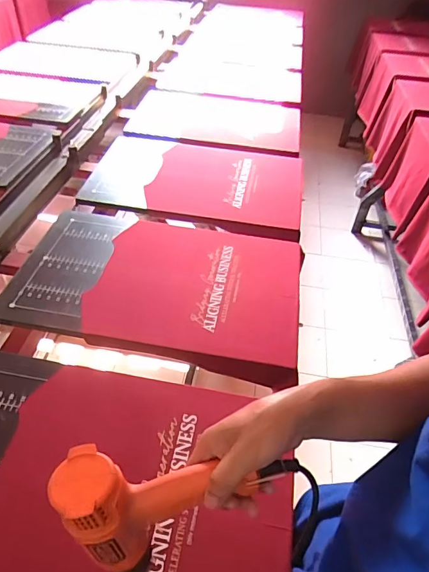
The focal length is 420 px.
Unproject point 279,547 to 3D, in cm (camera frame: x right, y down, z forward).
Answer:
(8.7, 34.7, 52.6)

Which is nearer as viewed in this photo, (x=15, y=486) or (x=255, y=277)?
(x=15, y=486)

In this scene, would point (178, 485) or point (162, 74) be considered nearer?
point (178, 485)

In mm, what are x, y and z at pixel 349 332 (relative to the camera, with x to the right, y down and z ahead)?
(696, 249, 2215)

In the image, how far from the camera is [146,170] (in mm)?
1506

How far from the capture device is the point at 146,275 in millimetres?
969

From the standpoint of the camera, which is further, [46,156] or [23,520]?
[46,156]

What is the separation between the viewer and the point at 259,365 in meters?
0.785

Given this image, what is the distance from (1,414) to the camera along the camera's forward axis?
636 mm

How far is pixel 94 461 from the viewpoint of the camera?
0.356m

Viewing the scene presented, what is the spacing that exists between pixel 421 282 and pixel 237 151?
778mm

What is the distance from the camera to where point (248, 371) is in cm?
79.9

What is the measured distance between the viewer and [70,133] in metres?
1.520

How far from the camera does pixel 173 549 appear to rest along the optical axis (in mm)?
504

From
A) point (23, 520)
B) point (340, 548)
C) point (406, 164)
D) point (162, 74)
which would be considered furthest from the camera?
point (162, 74)

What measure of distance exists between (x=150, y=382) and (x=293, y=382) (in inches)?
10.54

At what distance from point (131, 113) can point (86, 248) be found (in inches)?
39.65

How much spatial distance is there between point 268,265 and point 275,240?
0.114 meters

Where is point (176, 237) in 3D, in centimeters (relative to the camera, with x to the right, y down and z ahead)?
(-9.3, -11.2, 103.7)

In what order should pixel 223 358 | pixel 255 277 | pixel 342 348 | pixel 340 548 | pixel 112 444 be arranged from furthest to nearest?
pixel 342 348
pixel 255 277
pixel 223 358
pixel 112 444
pixel 340 548

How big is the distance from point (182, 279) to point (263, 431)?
1.976 ft

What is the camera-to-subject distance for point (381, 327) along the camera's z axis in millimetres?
2221

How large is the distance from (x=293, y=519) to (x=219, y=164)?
109.4cm
